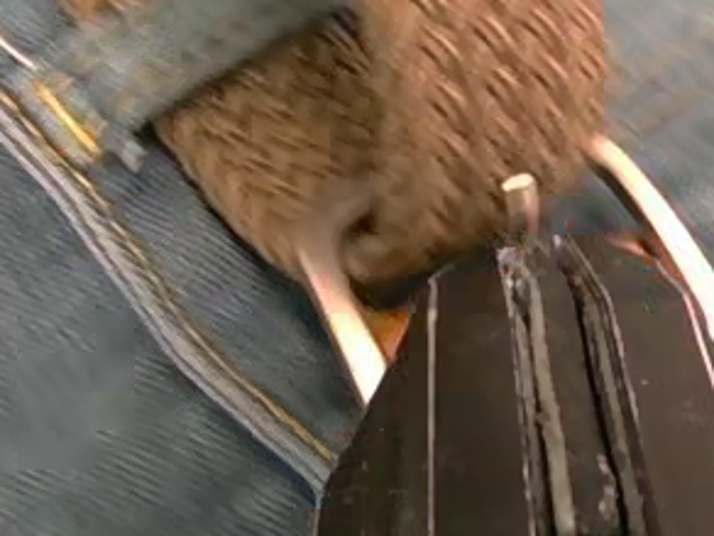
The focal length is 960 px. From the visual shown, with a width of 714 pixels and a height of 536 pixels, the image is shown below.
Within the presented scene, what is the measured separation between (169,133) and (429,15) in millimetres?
41

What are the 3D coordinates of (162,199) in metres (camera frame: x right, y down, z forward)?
(-0.023, -0.008, 0.121)

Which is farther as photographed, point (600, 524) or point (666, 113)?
point (666, 113)

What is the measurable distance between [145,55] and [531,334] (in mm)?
67

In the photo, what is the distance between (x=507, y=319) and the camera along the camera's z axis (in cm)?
7.3

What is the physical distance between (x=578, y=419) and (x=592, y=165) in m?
0.04

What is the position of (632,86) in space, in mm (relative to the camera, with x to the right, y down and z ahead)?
(39, -26, 132)

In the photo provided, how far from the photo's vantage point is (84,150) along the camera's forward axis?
0.390 feet

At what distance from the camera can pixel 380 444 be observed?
66 mm

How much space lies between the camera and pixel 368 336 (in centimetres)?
10.0

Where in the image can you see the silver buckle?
[671,250]

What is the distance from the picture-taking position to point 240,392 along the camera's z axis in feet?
0.37

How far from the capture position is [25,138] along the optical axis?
12.0cm

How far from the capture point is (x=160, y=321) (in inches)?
4.61

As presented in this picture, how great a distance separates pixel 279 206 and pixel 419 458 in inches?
2.07

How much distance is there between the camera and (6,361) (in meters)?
0.13

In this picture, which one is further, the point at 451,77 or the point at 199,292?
the point at 199,292
